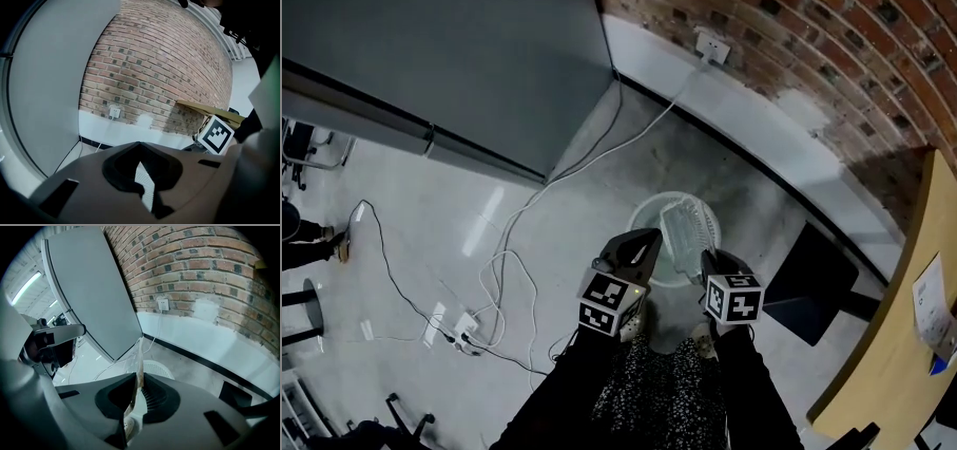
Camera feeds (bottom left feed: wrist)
When you look at this photo, can you tell me which of the two, the bin at 158,369 or the surface at 179,369, is positioned farther away from the camera that took it?
1) the bin at 158,369
2) the surface at 179,369
Answer: 2
Distance of the surface at 125,291 from the lens?
1) 19.3 cm
2) 38.4 cm
3) 27.2 cm
4) 54.2 cm
Answer: 4
What distance is the surface at 163,305 from the camera at?
1) 21.8 cm
2) 96.2 cm
3) 45.9 cm
Answer: 3
What distance is the surface at 198,371 from the camera at?
1) 40.5 cm
2) 28.6 cm
Answer: 1
